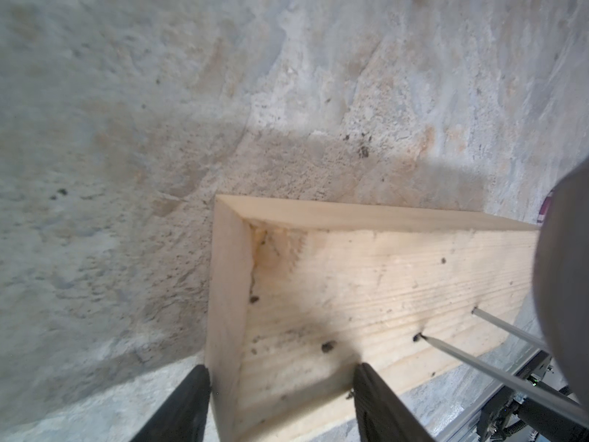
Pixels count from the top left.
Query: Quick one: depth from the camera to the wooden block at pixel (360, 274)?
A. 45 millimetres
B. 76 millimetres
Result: B
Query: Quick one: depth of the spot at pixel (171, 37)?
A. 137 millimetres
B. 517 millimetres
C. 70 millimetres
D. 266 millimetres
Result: C
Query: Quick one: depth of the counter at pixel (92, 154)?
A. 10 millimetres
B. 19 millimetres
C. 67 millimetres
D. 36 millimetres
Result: C
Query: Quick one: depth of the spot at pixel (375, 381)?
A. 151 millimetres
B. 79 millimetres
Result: B
